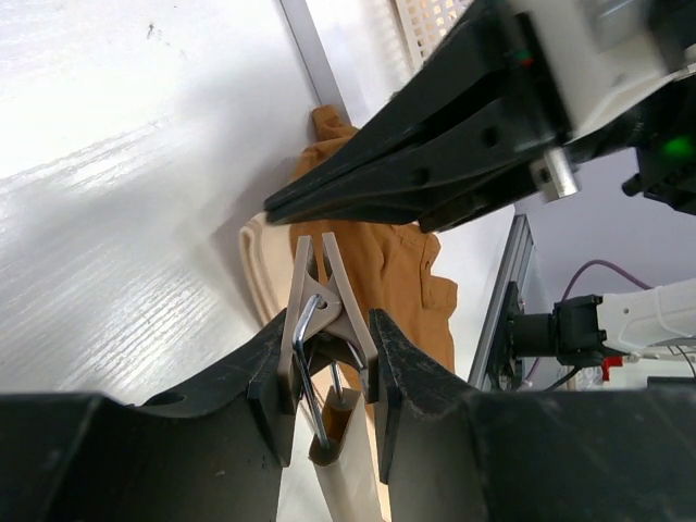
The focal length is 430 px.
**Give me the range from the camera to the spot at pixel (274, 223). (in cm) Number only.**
20.7

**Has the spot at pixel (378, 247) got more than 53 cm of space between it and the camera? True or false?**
False

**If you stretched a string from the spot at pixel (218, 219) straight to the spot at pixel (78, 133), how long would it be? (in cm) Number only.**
7.2

